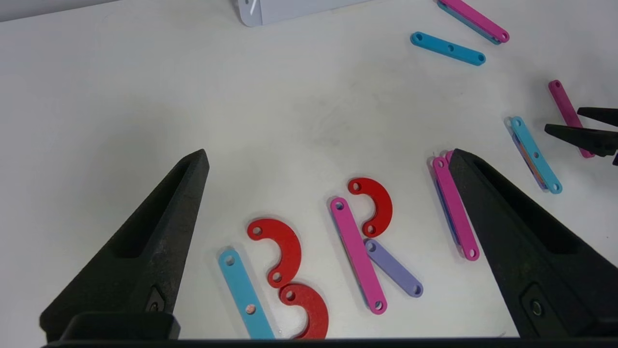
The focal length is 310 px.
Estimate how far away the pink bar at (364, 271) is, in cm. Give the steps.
Physical size ≈ 13.1 cm
Edges: (336, 198), (381, 313)
Size in the image = √((381 − 336)² + (313 − 198)²) = 123 px
Depth = focal length × physical size / size in the image = 310 × 13.1 / 123 = 33.0 cm
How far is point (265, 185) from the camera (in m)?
0.335
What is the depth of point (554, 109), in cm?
46.5
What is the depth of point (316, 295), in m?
0.317
